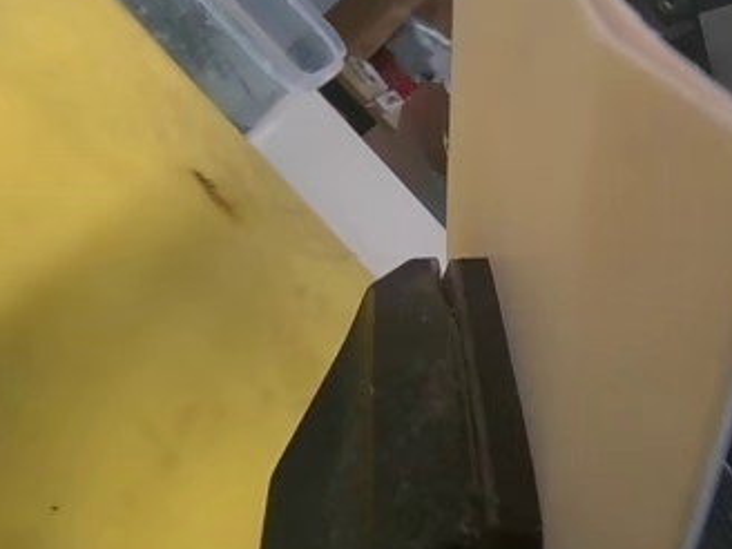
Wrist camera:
Is the surface at column 159, row 121 or the surface at column 99, row 284 the nearer one? the surface at column 99, row 284
What is the distance between the camera and the surface at column 197, row 264? approx. 33.2 centimeters
Calculate the distance from the surface at column 59, row 197 to the surface at column 259, row 331. approx. 8.9 centimeters
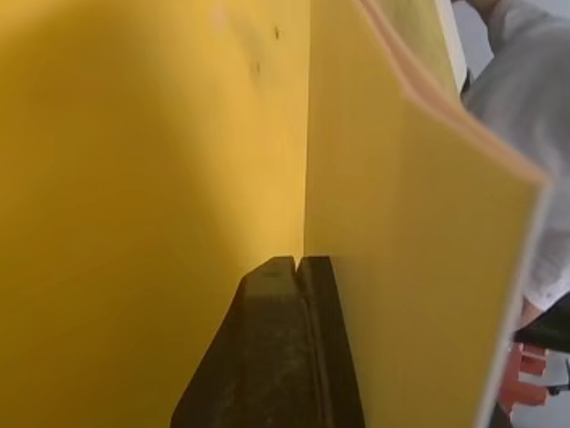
Is the surface at column 57, row 117 or the surface at column 220, row 181 the nearer one? the surface at column 57, row 117
What is the distance between the camera and the surface at column 548, row 68? approx. 102.3 centimeters
Calculate the distance from the surface at column 7, row 285 to the surface at column 220, row 181. approx. 5.5 centimeters
